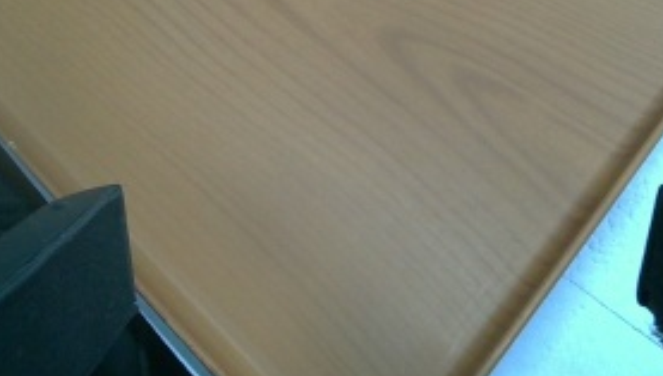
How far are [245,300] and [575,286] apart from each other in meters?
0.112

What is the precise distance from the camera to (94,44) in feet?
0.805

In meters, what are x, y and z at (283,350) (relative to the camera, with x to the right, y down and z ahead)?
(-0.016, 0.053, 0.172)

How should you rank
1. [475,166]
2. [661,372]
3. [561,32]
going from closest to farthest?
[661,372]
[475,166]
[561,32]

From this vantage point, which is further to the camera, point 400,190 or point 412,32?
point 412,32

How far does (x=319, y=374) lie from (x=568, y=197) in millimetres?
105

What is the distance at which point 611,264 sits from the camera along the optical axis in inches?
6.92

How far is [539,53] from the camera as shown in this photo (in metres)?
0.211

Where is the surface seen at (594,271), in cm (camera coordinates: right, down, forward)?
(8.9, 2.8, 17.5)

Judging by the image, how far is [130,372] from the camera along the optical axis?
0.630 ft

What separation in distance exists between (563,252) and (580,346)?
30mm

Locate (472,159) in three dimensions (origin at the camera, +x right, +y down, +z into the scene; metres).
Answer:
(0.053, -0.011, 0.194)

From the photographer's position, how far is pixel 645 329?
166mm

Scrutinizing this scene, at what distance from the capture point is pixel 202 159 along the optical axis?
0.209 meters

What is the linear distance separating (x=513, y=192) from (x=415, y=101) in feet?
0.173

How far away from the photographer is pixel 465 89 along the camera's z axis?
0.207 m

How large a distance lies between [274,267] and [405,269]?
46 mm

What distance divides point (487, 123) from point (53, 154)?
0.587 ft

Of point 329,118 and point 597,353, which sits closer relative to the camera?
point 597,353

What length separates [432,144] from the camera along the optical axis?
0.651 ft

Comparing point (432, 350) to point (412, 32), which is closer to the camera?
point (432, 350)

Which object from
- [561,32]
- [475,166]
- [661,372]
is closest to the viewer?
[661,372]

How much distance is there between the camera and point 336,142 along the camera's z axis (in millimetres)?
204
